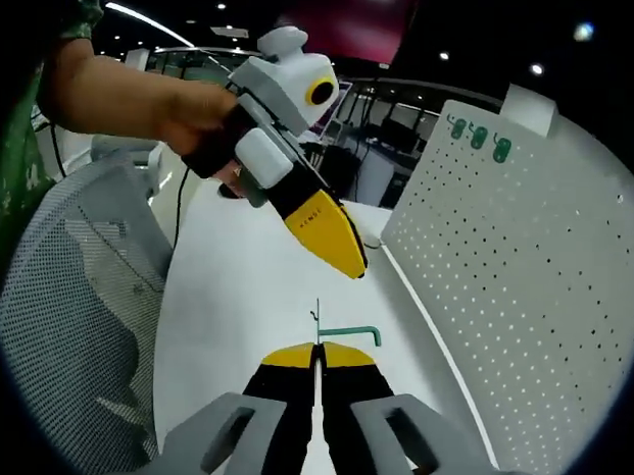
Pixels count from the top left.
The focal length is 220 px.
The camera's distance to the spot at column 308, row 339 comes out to 25.1 centimeters.
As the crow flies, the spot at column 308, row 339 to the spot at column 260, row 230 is 22.5 centimeters.
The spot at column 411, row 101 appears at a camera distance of 362.2 centimeters.
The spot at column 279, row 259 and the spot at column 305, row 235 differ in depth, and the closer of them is the spot at column 305, row 235.
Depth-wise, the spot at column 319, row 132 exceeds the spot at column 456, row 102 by 38.9 centimeters.
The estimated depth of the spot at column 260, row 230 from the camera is 39.7 centimeters.
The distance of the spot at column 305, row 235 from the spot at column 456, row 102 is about 41.8 centimeters.
